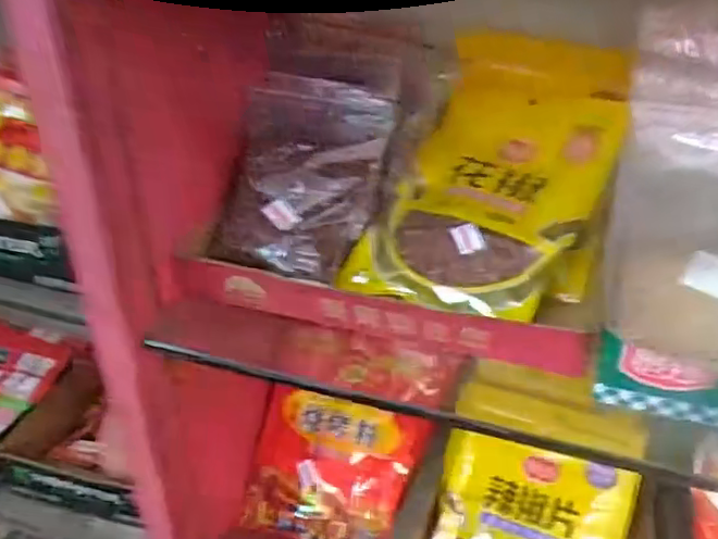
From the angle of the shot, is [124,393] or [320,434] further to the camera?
[320,434]

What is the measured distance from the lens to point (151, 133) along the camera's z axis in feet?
1.362

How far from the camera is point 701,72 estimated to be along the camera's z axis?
458 mm

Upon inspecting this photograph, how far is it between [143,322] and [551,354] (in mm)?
260

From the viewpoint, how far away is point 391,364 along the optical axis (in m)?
0.640

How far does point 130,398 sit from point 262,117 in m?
0.217

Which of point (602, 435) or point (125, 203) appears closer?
point (125, 203)

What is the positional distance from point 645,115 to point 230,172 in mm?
294

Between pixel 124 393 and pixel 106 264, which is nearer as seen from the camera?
pixel 106 264

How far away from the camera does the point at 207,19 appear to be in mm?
455

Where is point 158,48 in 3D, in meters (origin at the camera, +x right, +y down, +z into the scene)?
(-0.128, -0.141, 0.421)

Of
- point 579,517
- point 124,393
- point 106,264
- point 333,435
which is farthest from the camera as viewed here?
point 333,435

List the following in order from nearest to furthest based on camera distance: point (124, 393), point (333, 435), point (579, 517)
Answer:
point (124, 393), point (579, 517), point (333, 435)

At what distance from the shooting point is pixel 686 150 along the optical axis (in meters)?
0.454

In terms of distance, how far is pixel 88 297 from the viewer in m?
0.398

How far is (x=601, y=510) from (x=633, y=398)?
0.706ft

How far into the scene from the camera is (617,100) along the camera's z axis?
46.8 centimetres

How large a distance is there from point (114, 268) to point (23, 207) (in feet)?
0.351

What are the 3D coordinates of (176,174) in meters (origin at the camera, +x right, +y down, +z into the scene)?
(-0.123, -0.064, 0.446)

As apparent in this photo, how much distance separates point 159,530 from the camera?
0.515 metres

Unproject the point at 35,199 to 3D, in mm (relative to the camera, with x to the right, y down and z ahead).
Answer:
(-218, -47, 447)

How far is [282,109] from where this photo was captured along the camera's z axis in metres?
0.485

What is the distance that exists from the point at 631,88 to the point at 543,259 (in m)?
0.137
